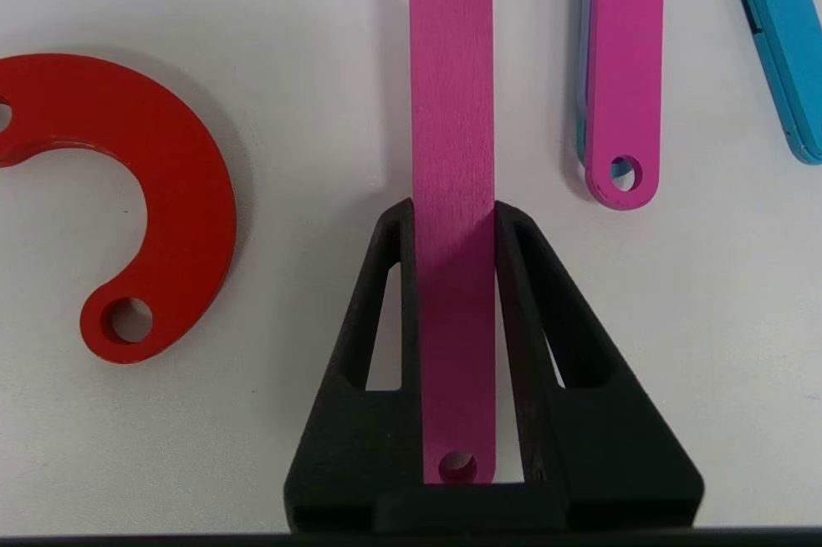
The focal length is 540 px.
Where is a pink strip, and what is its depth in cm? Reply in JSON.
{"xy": [450, 5], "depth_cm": 11.4}
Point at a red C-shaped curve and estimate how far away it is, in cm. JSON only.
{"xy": [86, 103], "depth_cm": 11.5}
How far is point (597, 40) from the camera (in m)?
0.141
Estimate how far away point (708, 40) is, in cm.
16.2
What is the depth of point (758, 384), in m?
0.155
